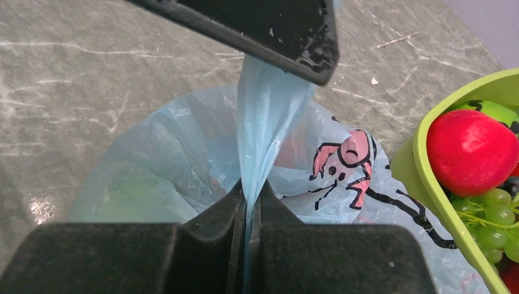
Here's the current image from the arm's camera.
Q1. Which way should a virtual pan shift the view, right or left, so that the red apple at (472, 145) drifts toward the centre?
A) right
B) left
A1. A

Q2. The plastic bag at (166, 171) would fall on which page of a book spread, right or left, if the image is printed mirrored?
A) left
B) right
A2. B

